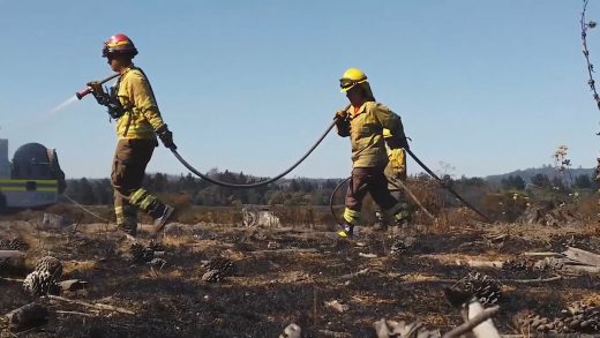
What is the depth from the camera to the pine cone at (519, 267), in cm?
538.3
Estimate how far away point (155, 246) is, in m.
6.26
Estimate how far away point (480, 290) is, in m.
3.99
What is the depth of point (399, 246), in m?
6.59
